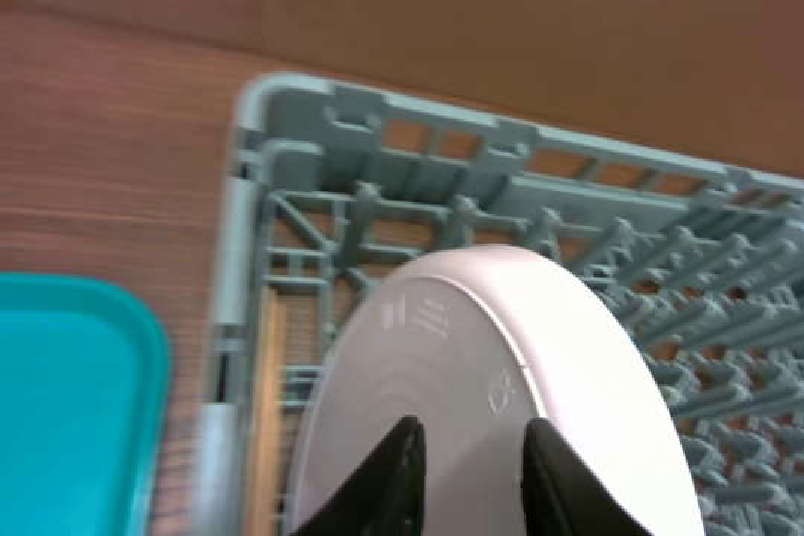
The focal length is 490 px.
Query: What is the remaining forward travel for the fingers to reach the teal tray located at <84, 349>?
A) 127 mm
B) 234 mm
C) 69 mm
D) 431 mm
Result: A) 127 mm
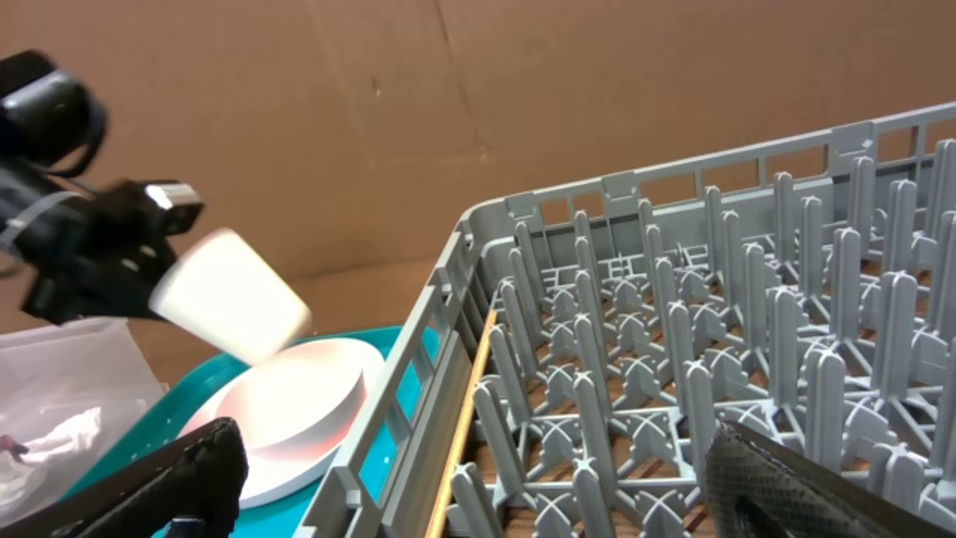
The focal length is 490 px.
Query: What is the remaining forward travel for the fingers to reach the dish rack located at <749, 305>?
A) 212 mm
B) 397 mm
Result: A) 212 mm
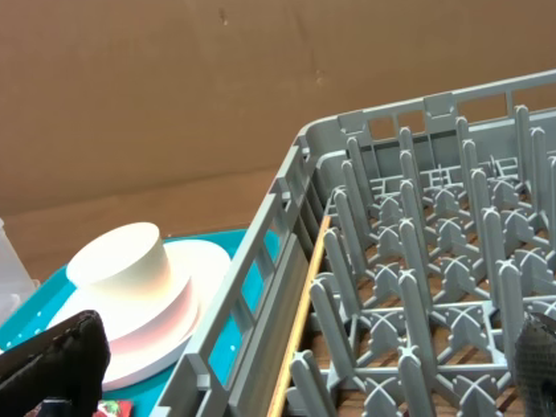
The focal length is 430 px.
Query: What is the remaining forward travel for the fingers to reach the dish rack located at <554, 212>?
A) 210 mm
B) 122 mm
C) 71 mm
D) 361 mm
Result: A) 210 mm
